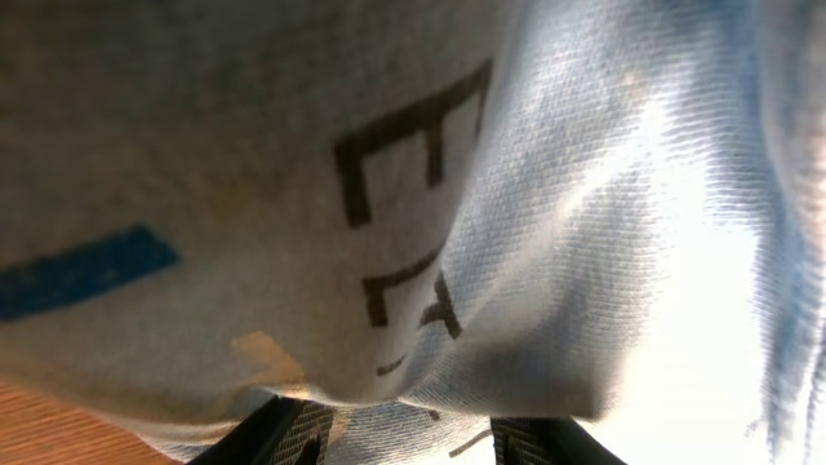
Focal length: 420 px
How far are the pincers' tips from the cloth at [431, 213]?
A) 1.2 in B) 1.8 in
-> B
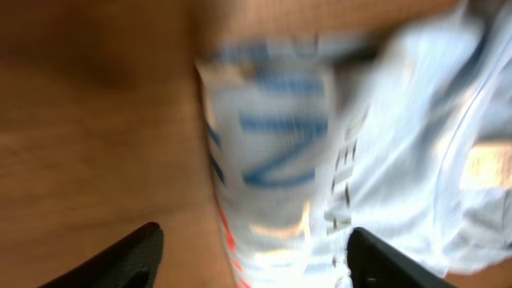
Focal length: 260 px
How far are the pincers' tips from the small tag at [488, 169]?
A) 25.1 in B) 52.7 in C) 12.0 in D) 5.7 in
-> D
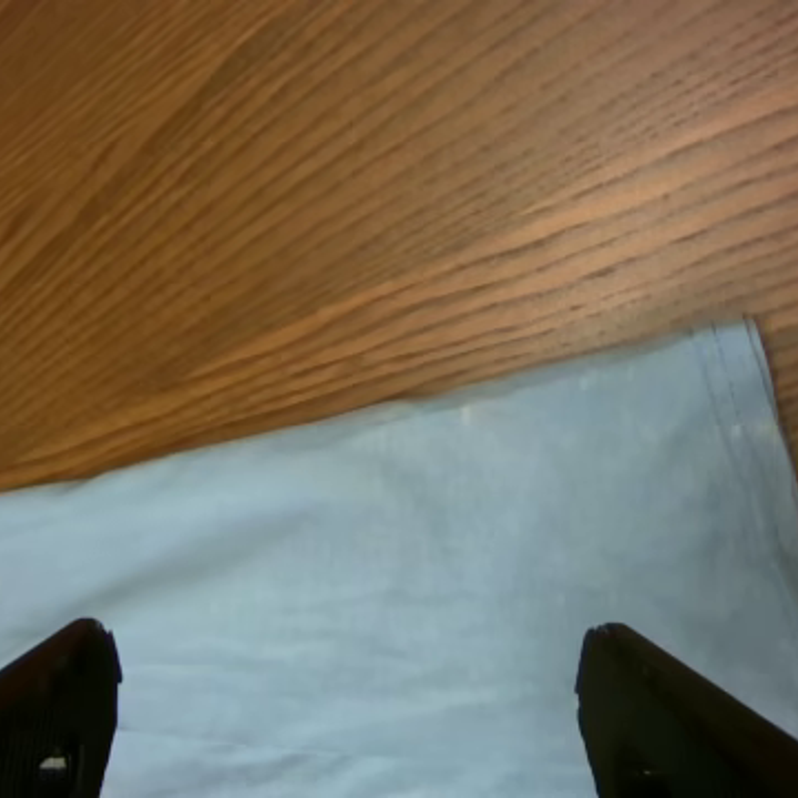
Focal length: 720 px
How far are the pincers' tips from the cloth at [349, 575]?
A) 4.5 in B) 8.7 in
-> B
